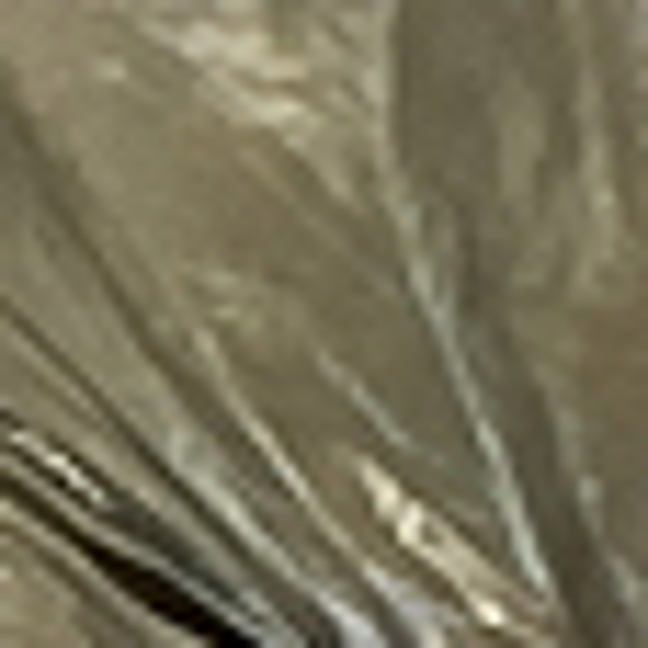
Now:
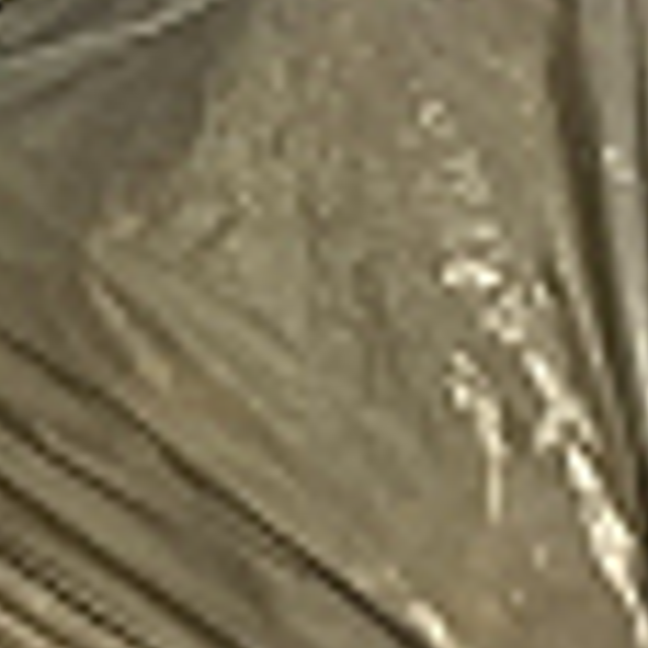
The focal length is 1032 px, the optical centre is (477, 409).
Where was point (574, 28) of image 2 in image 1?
out of view
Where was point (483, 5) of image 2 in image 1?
out of view
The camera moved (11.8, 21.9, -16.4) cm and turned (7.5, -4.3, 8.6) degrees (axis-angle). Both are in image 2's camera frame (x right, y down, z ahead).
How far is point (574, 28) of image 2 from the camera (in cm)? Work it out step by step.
Same point in image 1: out of view, so can't triangulate
Estimated depth ~ 14.5 cm
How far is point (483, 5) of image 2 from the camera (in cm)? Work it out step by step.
Same point in image 1: out of view, so can't triangulate
Estimated depth ~ 14.8 cm
